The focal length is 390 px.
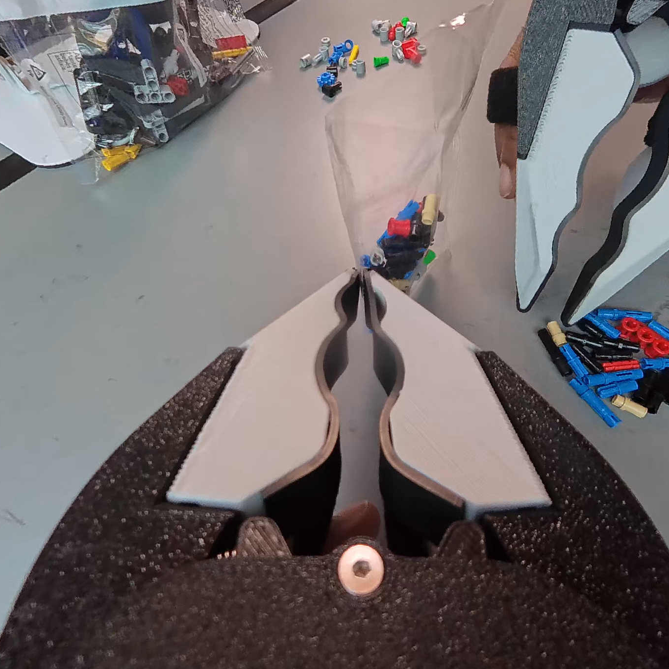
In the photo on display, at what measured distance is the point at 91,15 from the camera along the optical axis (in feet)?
0.728

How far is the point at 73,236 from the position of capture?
0.258 meters

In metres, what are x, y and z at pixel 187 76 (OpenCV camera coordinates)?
(-0.096, -0.173, 0.264)

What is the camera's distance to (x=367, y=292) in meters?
0.127

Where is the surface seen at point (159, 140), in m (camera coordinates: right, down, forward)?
(-0.122, -0.139, 0.285)

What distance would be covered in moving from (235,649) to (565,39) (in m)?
0.173

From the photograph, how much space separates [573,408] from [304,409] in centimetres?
13.8

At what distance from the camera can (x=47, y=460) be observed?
19.0cm

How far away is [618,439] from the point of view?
0.155 m

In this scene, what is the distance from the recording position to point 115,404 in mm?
198

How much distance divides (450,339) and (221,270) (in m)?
0.164

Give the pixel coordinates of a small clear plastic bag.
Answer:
(409, 132)

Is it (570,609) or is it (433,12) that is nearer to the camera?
(570,609)

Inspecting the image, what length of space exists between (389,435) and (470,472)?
0.016 meters

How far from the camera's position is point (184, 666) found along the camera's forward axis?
0.047 metres

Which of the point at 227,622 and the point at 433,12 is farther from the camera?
the point at 433,12

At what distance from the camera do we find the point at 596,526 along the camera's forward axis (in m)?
0.059
